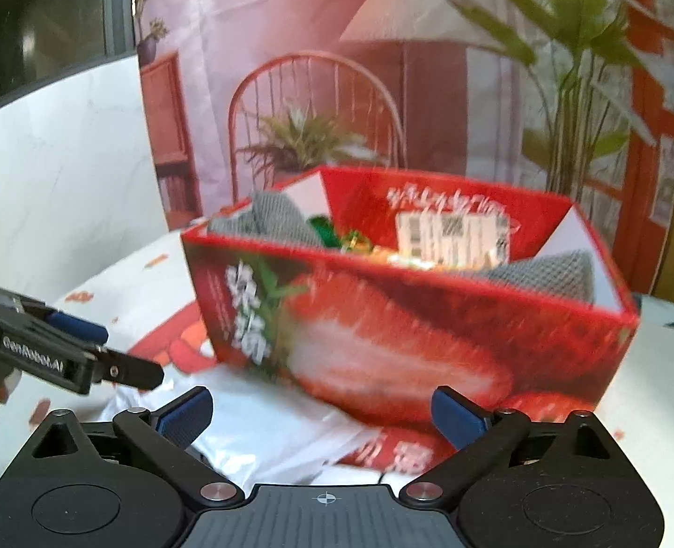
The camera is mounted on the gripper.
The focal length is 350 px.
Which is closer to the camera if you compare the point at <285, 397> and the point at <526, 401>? The point at <526, 401>
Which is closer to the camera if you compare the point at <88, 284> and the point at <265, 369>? The point at <265, 369>
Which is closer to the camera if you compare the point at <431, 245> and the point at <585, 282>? The point at <585, 282>
